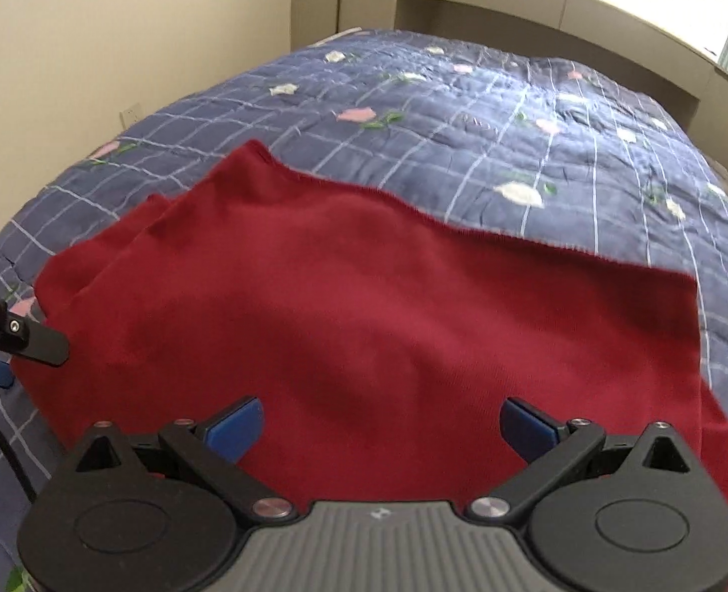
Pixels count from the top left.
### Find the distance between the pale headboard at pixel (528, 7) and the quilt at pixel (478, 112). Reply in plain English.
Close to 113.2 centimetres.

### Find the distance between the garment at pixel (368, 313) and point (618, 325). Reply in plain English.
Close to 15.9 centimetres.

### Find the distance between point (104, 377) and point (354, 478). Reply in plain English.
Close to 14.7 centimetres.

